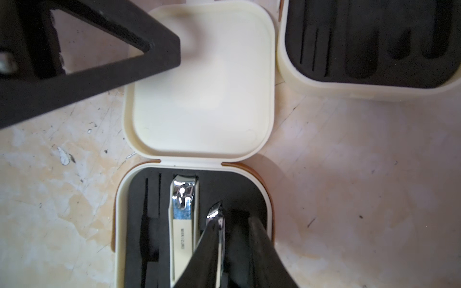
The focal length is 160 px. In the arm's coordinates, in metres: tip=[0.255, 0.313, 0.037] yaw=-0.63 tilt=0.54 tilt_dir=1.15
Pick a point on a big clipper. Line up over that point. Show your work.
Big clipper: at (183, 212)
Going straight down, the gripper lands at: (234, 224)
Offset right in the picture ≈ -0.033 m
Offset up in the picture ≈ 0.008 m
Picture right, in the arm's axes = (cos(yaw), sin(yaw)) = (cos(-0.63), sin(-0.63)) = (0.808, -0.589)
Picture up, in the arm's axes = (-sin(yaw), cos(yaw)) = (0.589, 0.808)
Move = offset right × picture right + offset up × picture up = -0.033 × (0.808, -0.589) + 0.008 × (0.589, 0.808) = (-0.022, 0.026) m
Target = tip + move = (0.255, 0.313) + (-0.022, 0.026) = (0.233, 0.339) m
Distance to move = √((-0.022)² + 0.026²) = 0.034 m
Lined up to begin with (within 0.02 m)? 0.034 ≥ 0.02, so no
